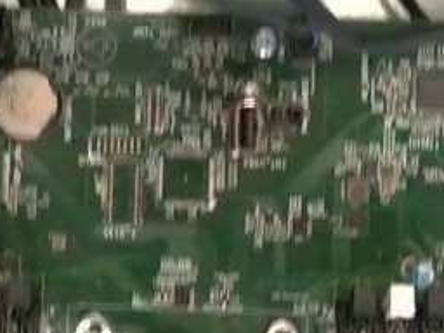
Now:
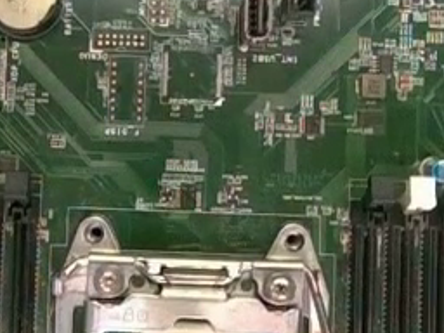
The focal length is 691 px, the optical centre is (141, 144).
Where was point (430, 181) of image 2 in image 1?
[410, 288]
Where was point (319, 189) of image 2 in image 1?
[306, 288]
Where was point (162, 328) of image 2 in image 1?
out of view
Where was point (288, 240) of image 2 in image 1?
out of view
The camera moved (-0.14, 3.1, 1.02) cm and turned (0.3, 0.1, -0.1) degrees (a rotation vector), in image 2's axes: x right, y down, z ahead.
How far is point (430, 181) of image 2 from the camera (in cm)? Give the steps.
Same point in image 1: (410, 288)
Lens distortion: small
Without the rotation = (410, 288) rotated by (-0.3, -0.1, 0.1) degrees = (409, 292)
Parallax in y = 292 - 181 = 111 px
Pixels from centre = 292 - 144 = 148 px
Depth = (focal length * move down - pixels from centre * move ahead) / parallax = (691 * 3.1 - 148 * 1.02) / 111 = (2142.1 - 150.96) / 111 = 1991.14 / 111 = 17.9 cm
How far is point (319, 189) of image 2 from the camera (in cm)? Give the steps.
Same point in image 1: (306, 288)
Lens distortion: small
Without the rotation = (306, 288) rotated by (-0.3, -0.1, 0.1) degrees = (305, 292)
Parallax in y = 292 - 189 = 103 px
Pixels from centre = 292 - 144 = 148 px
Depth = (focal length * move down - pixels from centre * move ahead) / parallax = (691 * 3.1 - 148 * 1.02) / 103 = (2142.1 - 150.96) / 103 = 1991.14 / 103 = 19.3 cm
